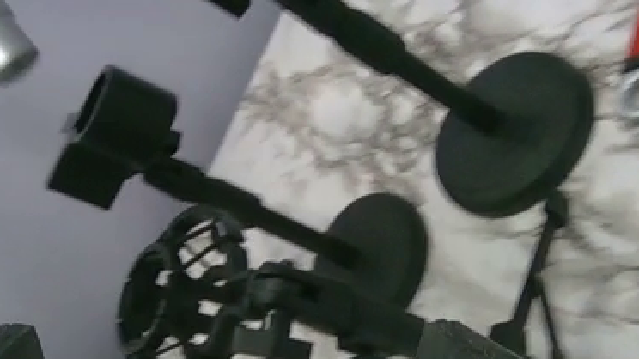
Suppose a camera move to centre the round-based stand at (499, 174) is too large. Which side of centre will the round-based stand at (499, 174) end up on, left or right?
left

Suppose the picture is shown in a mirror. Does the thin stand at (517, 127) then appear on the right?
no

